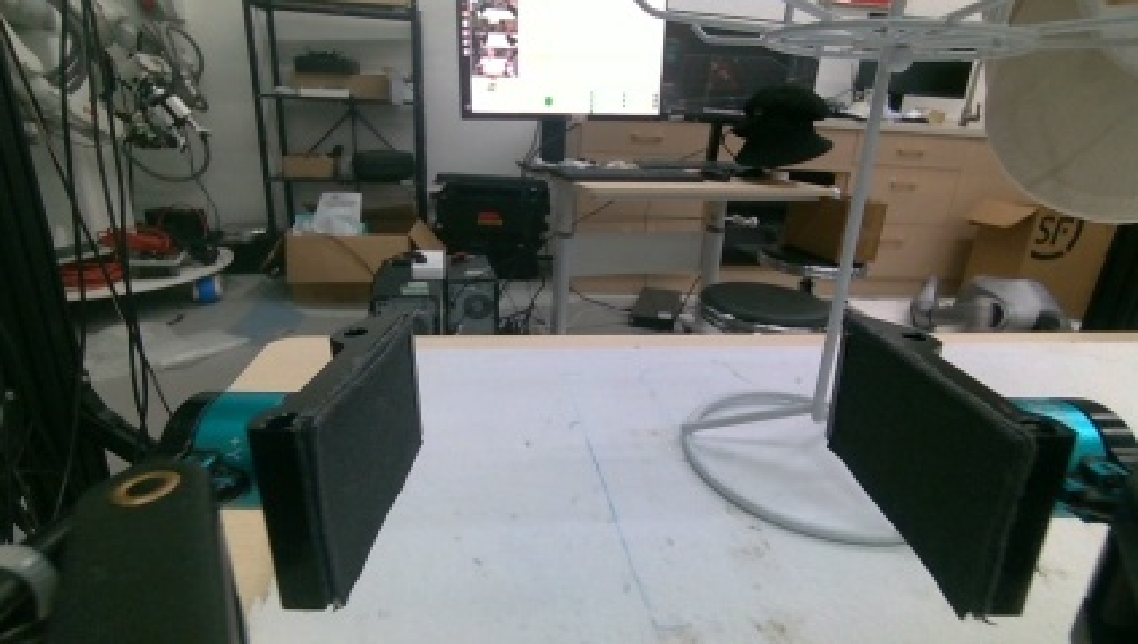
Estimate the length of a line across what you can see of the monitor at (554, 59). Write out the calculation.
Real size ~ 60.1 cm
Opposite edges: (460, 59), (661, 59)
Apparent size = 661 - 460 = 201 px
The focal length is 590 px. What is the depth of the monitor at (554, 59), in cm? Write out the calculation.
Distance = focal length * real size / apparent size = 590 * 60.1 / 201 = 176.4 cm
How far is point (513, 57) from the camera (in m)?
1.612
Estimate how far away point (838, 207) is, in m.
1.671
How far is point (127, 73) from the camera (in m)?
2.289
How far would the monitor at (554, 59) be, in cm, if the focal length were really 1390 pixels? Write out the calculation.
Distance = focal length * real size / apparent size = 1390 * 60.1 / 201 = 415.6 cm
